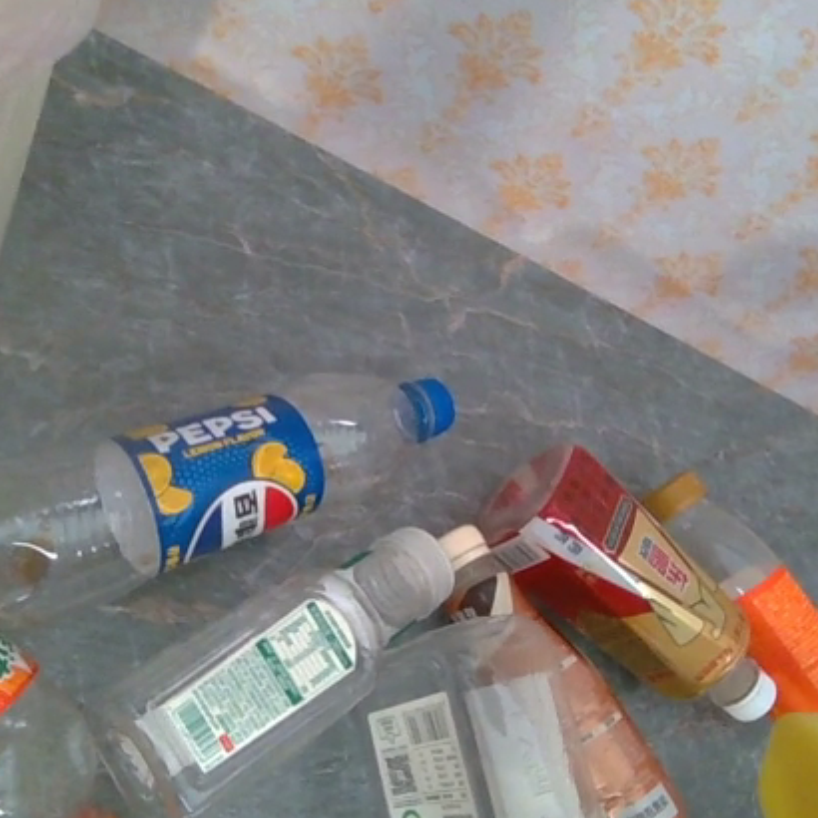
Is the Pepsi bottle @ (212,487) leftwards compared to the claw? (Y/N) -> Y.
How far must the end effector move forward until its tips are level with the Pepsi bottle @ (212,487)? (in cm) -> 20 centimeters.
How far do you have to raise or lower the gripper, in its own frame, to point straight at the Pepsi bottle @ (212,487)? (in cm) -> Down by 7 centimeters.
